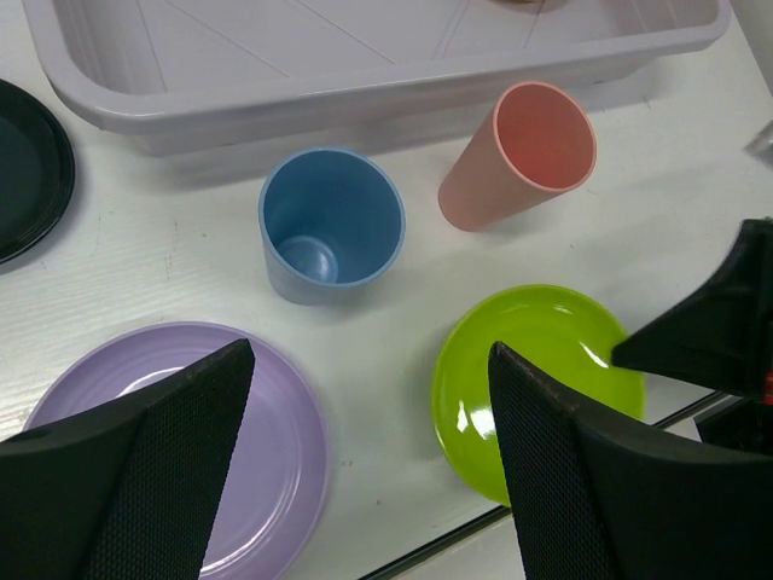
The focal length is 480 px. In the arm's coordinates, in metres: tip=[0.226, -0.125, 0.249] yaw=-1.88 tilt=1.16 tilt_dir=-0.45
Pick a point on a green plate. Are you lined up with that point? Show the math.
Green plate: pixel (553, 325)
Where the gripper would land if lowered vertically: (284, 389)
Error right in the image ≈ 0.178 m
Error up in the image ≈ 0.045 m
Image right, in the arm's axes = (cos(yaw), sin(yaw)) = (cos(-1.88), sin(-1.88)) = (-0.304, -0.953)
Image up, in the arm's axes = (-sin(yaw), cos(yaw)) = (0.953, -0.304)
Move = error right × image right + error up × image up = 0.178 × (-0.304, -0.953) + 0.045 × (0.953, -0.304) = (-0.011, -0.183) m
New position = tip + move = (0.226, -0.125) + (-0.011, -0.183) = (0.215, -0.308) m
Distance to move = √((-0.011)² + (-0.183)²) = 0.183 m
Lined up (within 0.02 m)? 0.183 ≥ 0.02, so no
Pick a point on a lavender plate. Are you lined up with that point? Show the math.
Lavender plate: pixel (272, 500)
Where the gripper would land if lowered vertically: (284, 389)
Error right in the image ≈ -0.003 m
Error up in the image ≈ -0.080 m
Image right, in the arm's axes = (cos(yaw), sin(yaw)) = (cos(-1.88), sin(-1.88)) = (-0.304, -0.953)
Image up, in the arm's axes = (-sin(yaw), cos(yaw)) = (0.953, -0.304)
Move = error right × image right + error up × image up = -0.003 × (-0.304, -0.953) + (-0.080) × (0.953, -0.304) = (-0.075, 0.027) m
New position = tip + move = (0.226, -0.125) + (-0.075, 0.027) = (0.151, -0.098) m
Distance to move = √((-0.075)² + 0.027²) = 0.080 m
Lined up (within 0.02 m)? 0.080 ≥ 0.02, so no
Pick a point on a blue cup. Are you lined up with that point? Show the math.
Blue cup: pixel (331, 214)
Where the gripper would land if lowered vertically: (284, 389)
Error right in the image ≈ 0.023 m
Error up in the image ≈ 0.129 m
Image right, in the arm's axes = (cos(yaw), sin(yaw)) = (cos(-1.88), sin(-1.88)) = (-0.304, -0.953)
Image up, in the arm's axes = (-sin(yaw), cos(yaw)) = (0.953, -0.304)
Move = error right × image right + error up × image up = 0.023 × (-0.304, -0.953) + 0.129 × (0.953, -0.304) = (0.116, -0.061) m
New position = tip + move = (0.226, -0.125) + (0.116, -0.061) = (0.342, -0.186) m
Distance to move = √(0.116² + (-0.061)²) = 0.131 m
Lined up (within 0.02 m)? 0.131 ≥ 0.02, so no
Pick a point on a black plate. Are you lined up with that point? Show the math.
Black plate: pixel (36, 150)
Where the gripper would land if lowered vertically: (284, 389)
Error right in the image ≈ -0.189 m
Error up in the image ≈ 0.165 m
Image right, in the arm's axes = (cos(yaw), sin(yaw)) = (cos(-1.88), sin(-1.88)) = (-0.304, -0.953)
Image up, in the arm's axes = (-sin(yaw), cos(yaw)) = (0.953, -0.304)
Move = error right × image right + error up × image up = -0.189 × (-0.304, -0.953) + 0.165 × (0.953, -0.304) = (0.215, 0.130) m
New position = tip + move = (0.226, -0.125) + (0.215, 0.130) = (0.441, 0.005) m
Distance to move = √(0.215² + 0.130²) = 0.251 m
Lined up (within 0.02 m)? 0.251 ≥ 0.02, so no
